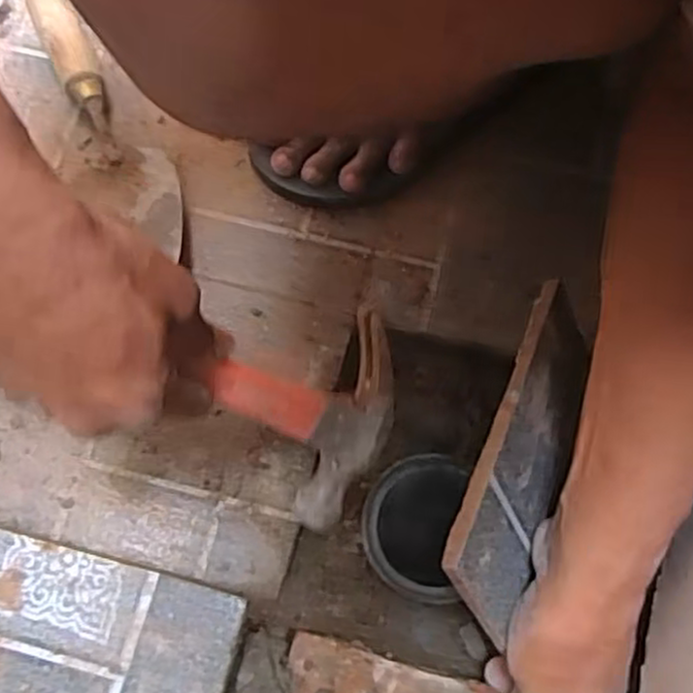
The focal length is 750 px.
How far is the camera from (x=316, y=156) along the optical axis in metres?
0.555

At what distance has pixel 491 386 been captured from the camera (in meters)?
0.528

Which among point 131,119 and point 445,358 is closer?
point 445,358

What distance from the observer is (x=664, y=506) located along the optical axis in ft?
1.073

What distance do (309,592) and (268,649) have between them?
2.83 inches

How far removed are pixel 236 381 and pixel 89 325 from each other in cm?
11.7

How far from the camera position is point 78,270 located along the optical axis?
0.301 meters

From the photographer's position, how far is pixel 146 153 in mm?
587

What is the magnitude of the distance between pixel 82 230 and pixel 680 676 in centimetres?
31.9

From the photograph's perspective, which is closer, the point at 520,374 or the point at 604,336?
the point at 604,336

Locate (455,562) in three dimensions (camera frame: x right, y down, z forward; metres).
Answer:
(0.049, 0.097, 0.336)

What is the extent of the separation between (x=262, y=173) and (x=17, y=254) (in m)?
0.310

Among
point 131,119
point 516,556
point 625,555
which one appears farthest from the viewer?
point 131,119

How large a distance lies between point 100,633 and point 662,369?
0.324m

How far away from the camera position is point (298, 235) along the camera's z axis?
568mm

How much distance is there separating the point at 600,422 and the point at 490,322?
0.661 ft

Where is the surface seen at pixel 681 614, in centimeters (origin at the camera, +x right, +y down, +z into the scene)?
(15.6, 12.5, 34.3)

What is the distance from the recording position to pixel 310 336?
0.549m

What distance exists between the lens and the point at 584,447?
1.182ft

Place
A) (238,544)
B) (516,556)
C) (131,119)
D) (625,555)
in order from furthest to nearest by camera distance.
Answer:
(131,119), (238,544), (516,556), (625,555)

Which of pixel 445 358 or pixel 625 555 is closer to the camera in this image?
pixel 625 555

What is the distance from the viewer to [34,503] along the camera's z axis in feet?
1.708

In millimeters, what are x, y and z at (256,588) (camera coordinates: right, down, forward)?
(-59, 159, 496)
